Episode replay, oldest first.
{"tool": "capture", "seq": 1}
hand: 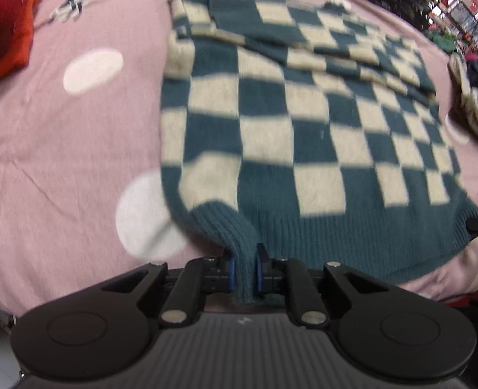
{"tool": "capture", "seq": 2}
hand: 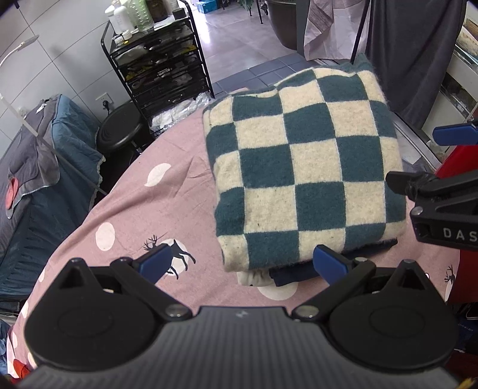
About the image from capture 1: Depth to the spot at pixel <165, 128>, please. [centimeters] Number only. 20
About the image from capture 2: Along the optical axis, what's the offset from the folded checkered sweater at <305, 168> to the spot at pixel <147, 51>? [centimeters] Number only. 48
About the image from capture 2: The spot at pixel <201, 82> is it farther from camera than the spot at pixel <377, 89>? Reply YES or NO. YES
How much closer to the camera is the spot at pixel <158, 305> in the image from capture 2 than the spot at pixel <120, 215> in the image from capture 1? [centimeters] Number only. 11
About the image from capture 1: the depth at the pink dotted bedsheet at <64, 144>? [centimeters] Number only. 17
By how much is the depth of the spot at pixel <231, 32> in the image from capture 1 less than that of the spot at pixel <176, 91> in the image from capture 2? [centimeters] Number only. 73
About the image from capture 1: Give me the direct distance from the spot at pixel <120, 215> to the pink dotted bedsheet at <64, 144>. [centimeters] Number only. 9
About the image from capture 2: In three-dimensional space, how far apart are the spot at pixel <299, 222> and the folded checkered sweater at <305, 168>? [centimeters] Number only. 6
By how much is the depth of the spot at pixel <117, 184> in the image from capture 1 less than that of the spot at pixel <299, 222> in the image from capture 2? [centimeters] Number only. 5
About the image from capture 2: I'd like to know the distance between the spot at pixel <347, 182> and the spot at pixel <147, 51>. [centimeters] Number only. 90
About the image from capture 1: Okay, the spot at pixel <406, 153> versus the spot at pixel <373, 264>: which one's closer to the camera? spot at pixel <373, 264>
